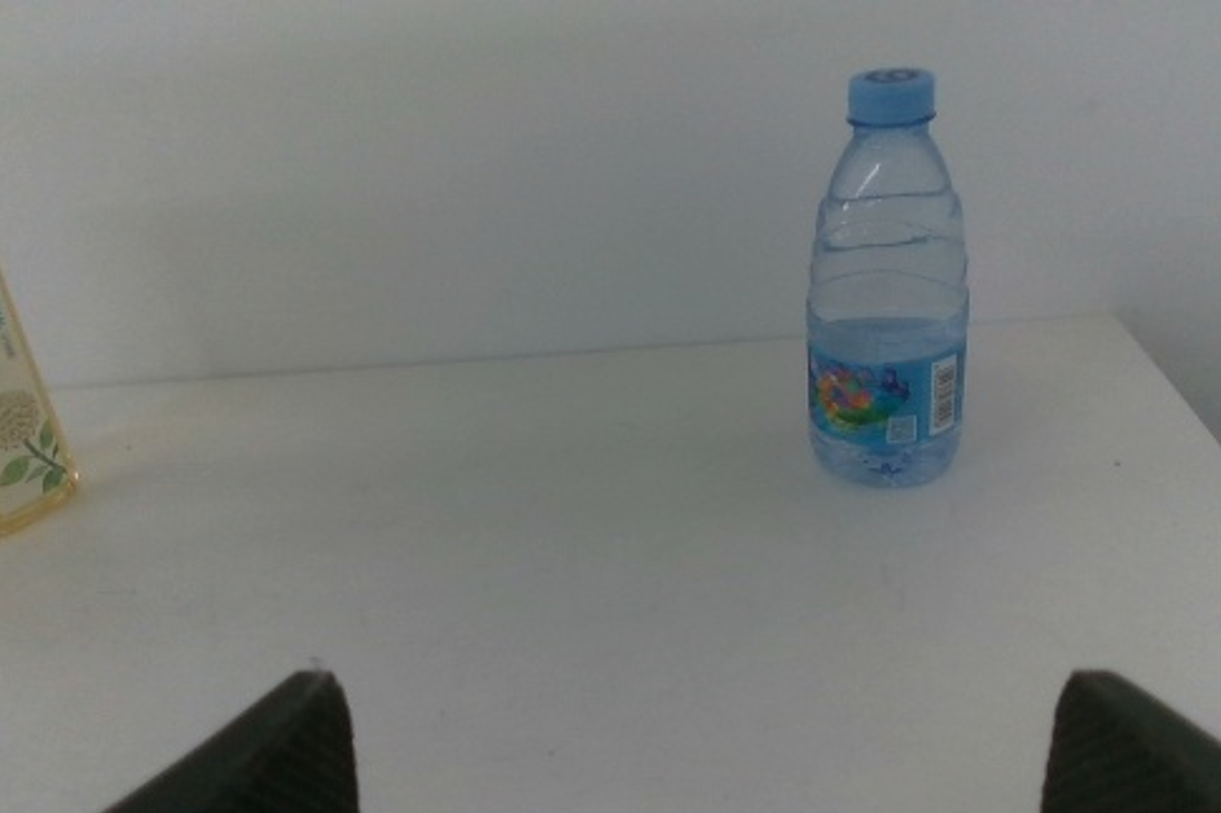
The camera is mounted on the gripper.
1. Suppose the image is mirrored top-to-bottom; is the bottle at [887, 298] then positioned higher in it than the blue cap at [887, 91]?
A: yes
B: no
A
2. If objects in the photo were listed from top to bottom, which of the blue cap at [887, 91] or the bottle at [887, 298] would come later?
A: the blue cap
B: the bottle
B
